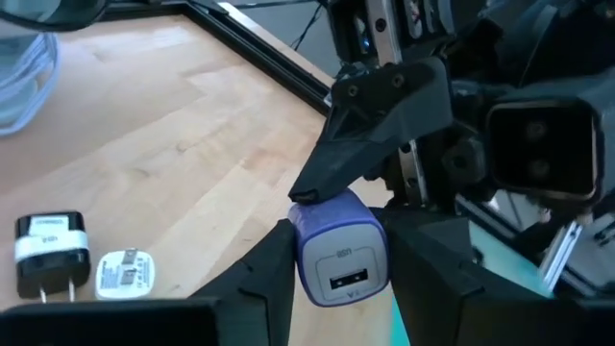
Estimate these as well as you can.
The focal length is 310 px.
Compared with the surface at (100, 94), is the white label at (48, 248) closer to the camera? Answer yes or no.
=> Yes
